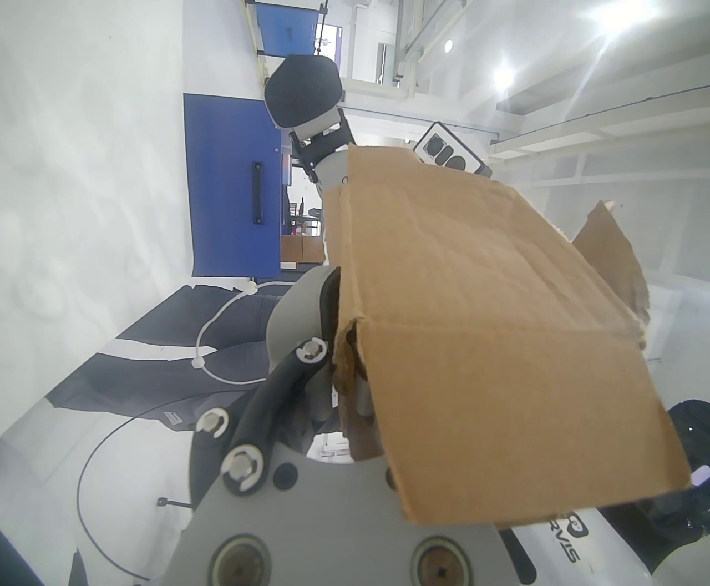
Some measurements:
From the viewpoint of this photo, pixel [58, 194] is 221 millimeters away.
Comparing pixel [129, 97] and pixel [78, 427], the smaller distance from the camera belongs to pixel [129, 97].
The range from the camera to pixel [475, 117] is 5558 millimeters.
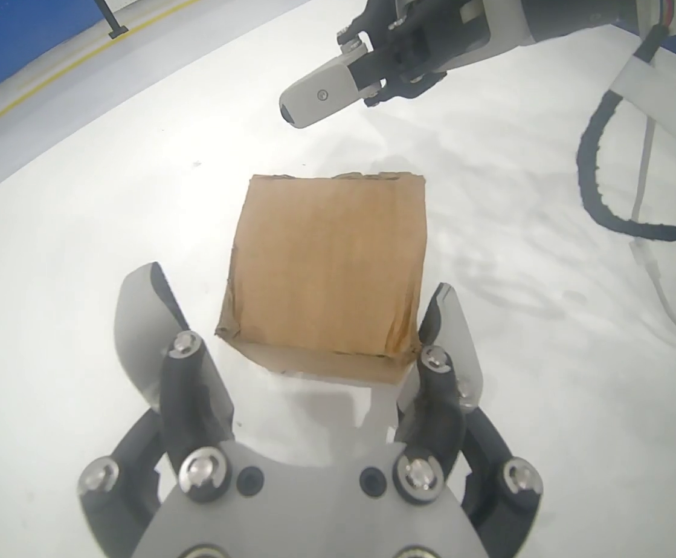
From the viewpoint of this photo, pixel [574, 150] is 238 millimeters away.
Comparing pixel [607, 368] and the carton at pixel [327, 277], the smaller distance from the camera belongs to the carton at pixel [327, 277].
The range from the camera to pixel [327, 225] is 117 millimeters.
